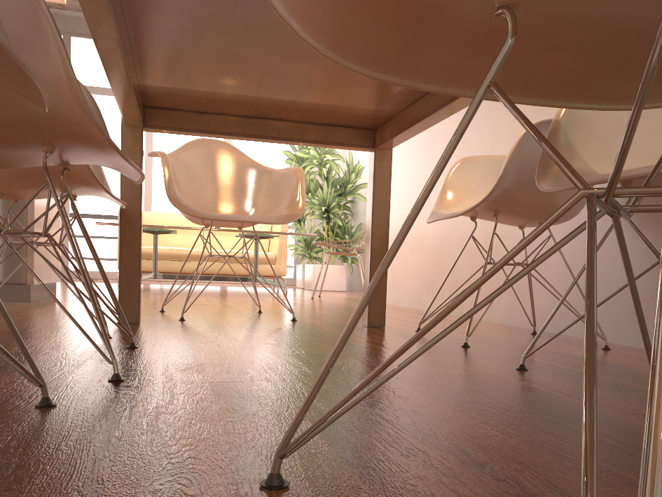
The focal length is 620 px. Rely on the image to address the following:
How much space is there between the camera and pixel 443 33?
1.95 feet

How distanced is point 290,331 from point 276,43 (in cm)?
98

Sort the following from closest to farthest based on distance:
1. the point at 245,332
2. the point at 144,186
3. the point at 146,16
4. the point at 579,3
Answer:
1. the point at 579,3
2. the point at 146,16
3. the point at 245,332
4. the point at 144,186

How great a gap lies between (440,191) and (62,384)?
172cm

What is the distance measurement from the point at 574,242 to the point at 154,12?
176 centimetres

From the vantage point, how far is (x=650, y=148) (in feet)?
5.16

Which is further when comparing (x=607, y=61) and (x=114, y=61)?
(x=114, y=61)

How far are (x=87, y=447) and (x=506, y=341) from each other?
1.66 m

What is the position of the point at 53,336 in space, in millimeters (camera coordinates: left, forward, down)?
(796, 1764, 253)

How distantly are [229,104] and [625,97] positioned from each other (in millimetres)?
1699

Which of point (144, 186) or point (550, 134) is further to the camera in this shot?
point (144, 186)

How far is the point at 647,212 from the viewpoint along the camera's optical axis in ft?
1.61

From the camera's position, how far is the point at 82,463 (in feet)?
2.10

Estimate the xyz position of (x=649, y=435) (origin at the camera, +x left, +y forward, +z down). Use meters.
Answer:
(-0.10, 0.20, 0.06)

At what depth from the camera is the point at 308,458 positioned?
2.26ft

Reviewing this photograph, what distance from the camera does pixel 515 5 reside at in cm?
50

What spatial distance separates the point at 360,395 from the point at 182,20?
121 cm

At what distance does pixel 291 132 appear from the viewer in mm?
2419

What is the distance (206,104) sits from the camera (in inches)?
87.6

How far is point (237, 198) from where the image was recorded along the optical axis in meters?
3.08

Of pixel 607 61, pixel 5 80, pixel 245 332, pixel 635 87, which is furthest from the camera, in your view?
pixel 245 332

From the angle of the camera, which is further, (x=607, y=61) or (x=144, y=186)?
(x=144, y=186)

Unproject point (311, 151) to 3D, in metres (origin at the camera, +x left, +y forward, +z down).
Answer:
(0.22, 7.08, -1.07)
